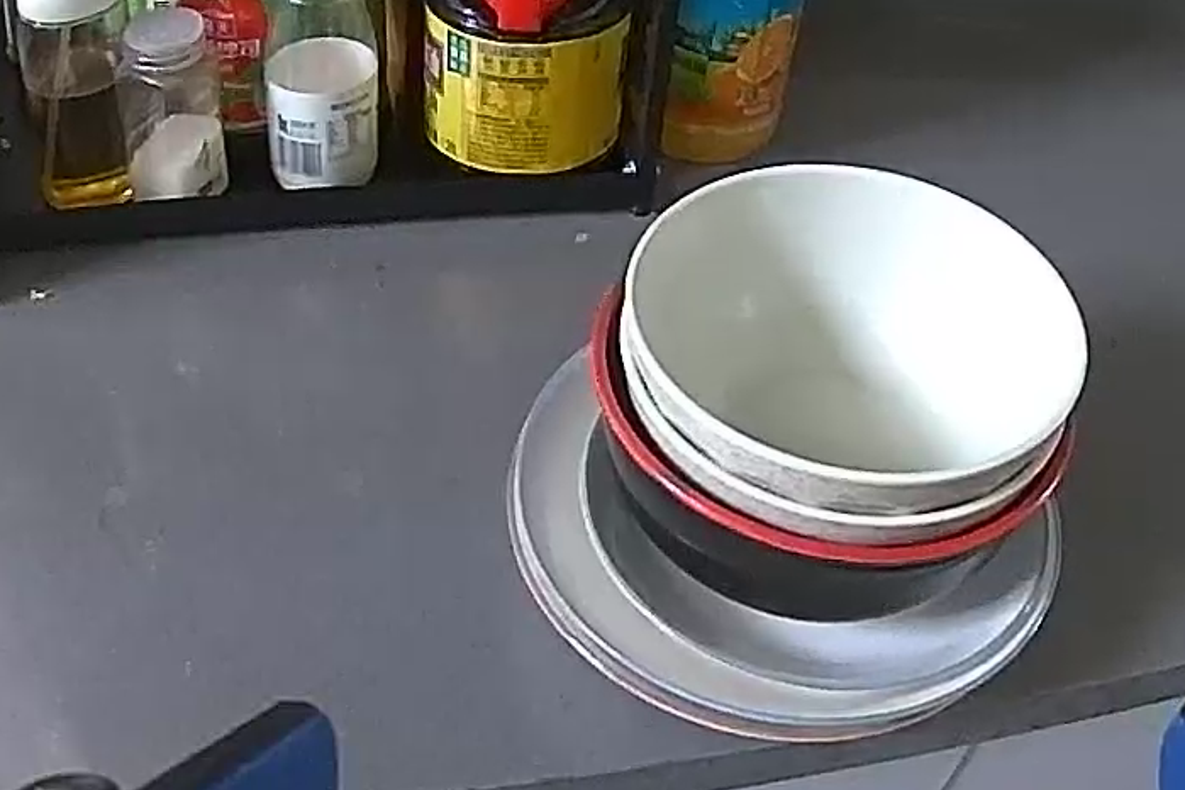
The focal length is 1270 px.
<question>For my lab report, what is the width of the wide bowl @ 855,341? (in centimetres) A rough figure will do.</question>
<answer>15 cm</answer>
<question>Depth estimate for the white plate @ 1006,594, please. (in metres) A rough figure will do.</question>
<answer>0.45 m</answer>
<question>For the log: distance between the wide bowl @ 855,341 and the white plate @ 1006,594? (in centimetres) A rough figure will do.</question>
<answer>11 cm</answer>
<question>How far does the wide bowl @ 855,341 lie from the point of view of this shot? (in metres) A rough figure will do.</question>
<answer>0.49 m</answer>
